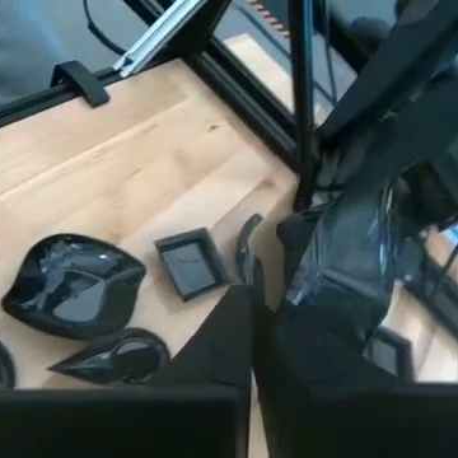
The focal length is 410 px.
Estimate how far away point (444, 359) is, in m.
0.51
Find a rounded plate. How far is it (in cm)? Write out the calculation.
Location: (74, 276)
Edge pixels: (20, 269), (133, 305)
Span in the image = √((133 − 20)² + (305 − 269)²) = 119 px
Physical span ≈ 8.9 cm
Distance from the camera = focal length × physical span ÷ span in the image = 410 × 8.9 ÷ 119 = 30.7 cm
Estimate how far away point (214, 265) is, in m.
0.39
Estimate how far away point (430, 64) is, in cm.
12.2
